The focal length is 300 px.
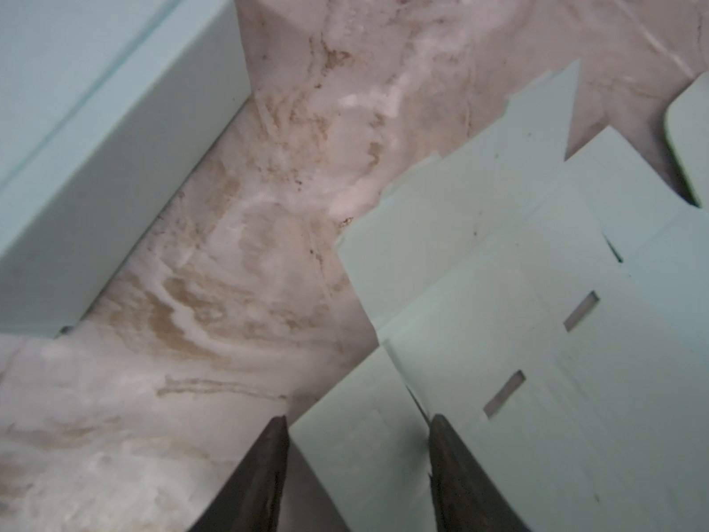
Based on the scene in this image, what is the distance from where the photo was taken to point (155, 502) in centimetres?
9.3

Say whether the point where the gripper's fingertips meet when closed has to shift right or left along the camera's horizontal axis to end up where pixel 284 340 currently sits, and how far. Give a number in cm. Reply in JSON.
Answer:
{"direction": "left", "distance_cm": 2.5}

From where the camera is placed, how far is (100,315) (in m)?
0.102

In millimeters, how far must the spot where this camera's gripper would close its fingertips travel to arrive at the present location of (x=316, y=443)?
14

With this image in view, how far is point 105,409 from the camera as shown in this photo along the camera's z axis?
0.316ft

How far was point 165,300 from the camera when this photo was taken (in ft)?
0.343

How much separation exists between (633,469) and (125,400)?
17.1 centimetres

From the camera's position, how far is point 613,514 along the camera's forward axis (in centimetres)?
10.0

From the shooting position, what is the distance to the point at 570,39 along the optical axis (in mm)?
144

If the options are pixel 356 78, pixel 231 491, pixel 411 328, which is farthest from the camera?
pixel 356 78

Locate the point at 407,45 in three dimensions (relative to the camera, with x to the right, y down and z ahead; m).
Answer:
(0.024, -0.094, 0.135)

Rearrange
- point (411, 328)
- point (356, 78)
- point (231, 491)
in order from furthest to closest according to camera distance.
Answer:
1. point (356, 78)
2. point (411, 328)
3. point (231, 491)

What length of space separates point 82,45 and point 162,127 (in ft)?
0.072

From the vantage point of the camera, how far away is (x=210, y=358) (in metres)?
0.102

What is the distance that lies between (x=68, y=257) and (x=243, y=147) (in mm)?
65

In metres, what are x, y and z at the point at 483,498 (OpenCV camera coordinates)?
(0.027, 0.046, 0.063)

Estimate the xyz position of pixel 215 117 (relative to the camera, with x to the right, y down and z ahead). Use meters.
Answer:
(-0.050, -0.050, 0.109)

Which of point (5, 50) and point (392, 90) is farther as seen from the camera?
point (392, 90)

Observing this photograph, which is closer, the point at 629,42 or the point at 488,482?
the point at 488,482

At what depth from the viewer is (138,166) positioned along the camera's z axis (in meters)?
0.088

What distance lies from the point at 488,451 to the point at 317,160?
0.383 feet

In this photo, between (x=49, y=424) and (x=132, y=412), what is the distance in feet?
0.078

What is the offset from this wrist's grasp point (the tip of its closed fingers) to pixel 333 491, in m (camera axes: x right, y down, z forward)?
(-0.007, 0.018, 0.001)

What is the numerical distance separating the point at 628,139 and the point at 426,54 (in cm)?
10.0

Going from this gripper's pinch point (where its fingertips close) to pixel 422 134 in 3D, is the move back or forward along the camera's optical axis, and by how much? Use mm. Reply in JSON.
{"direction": "forward", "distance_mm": 32}

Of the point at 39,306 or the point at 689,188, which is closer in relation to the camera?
the point at 39,306

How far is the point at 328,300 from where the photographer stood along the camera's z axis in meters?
0.109
